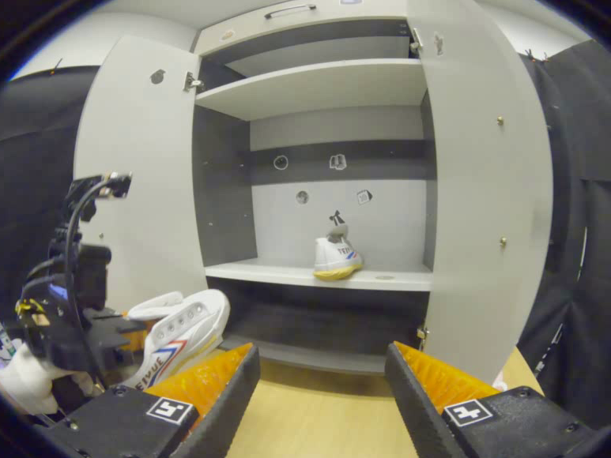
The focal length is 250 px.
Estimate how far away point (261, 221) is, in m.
0.698
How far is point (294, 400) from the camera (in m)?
0.457
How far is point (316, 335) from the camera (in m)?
0.610
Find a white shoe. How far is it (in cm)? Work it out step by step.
Pixel: (339, 260)
Opposite edges: (315, 264), (352, 246)
Span in pixels = √((352 − 315)² + (264 − 246)²) = 41 px
Real span ≈ 6.9 cm
Depth = focal length × real span / span in pixels = 250 × 6.9 / 41 = 42.1 cm
